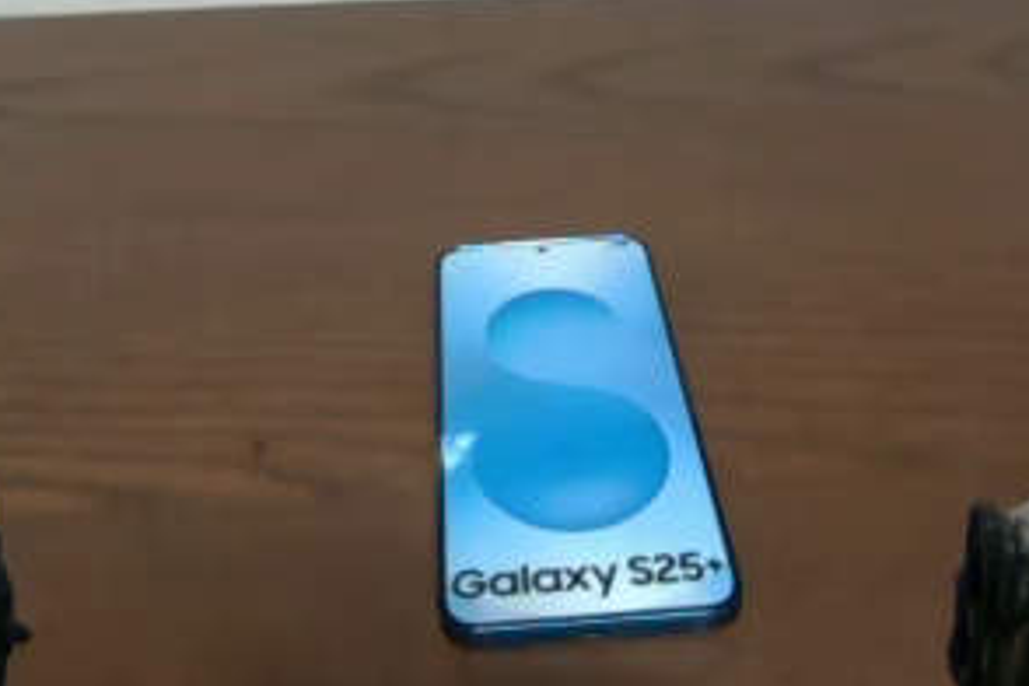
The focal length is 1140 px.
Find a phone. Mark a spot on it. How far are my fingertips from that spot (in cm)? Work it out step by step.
Where the fingertips would meet: at (480, 579), depth ≈ 9.5 cm
Phone: at (579, 523), depth ≈ 29.4 cm
Ahead = object depth − fingertip depth = 29.4 − 9.5 = 19.9 cm
Right of the fingertips ≈ 2.4 cm
Down from the fingertips ≈ 5.6 cm
Total distance = √(ahead² + right² + down²) = √(19.9² + 2.4² + 5.6²) = 20.8 cm
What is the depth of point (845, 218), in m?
0.425
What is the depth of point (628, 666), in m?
0.269
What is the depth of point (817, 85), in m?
0.517
